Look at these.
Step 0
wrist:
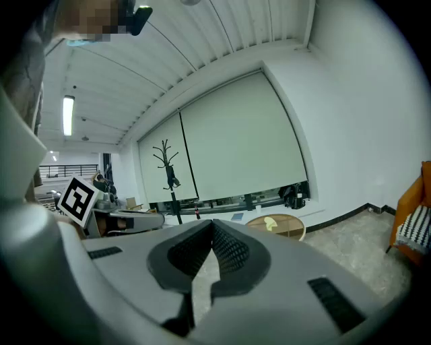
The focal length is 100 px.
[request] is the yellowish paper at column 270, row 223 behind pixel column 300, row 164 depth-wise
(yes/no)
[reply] No
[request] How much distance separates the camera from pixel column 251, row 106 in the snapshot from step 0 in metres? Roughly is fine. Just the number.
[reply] 1.4
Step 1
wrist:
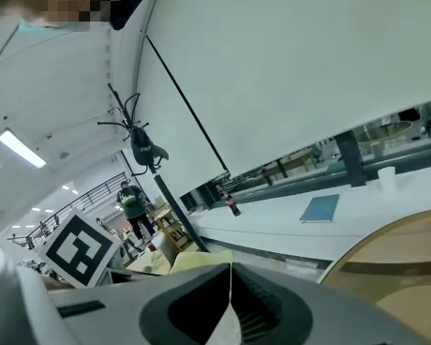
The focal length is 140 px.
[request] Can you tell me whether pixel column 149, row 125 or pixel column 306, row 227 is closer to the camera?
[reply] pixel column 306, row 227
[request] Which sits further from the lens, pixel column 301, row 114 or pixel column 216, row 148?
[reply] pixel column 216, row 148
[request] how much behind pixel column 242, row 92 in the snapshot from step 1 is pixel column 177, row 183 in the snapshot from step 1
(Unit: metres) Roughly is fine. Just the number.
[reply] 1.5
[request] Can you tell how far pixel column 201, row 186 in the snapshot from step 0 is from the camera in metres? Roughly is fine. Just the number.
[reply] 1.8
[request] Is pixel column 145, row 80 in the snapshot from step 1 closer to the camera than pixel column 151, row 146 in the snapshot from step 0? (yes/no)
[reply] Yes
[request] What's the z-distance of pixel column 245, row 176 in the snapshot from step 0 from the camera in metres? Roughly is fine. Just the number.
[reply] 1.4
